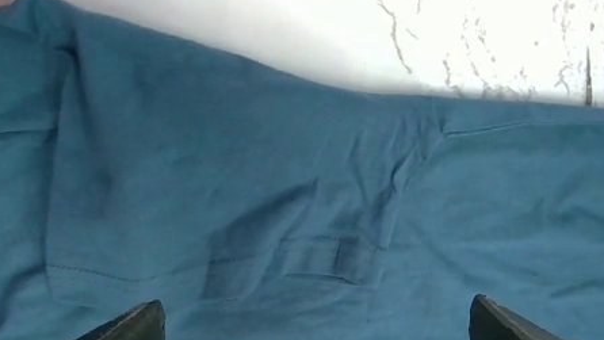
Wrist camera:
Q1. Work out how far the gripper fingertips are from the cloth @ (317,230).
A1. 131 mm

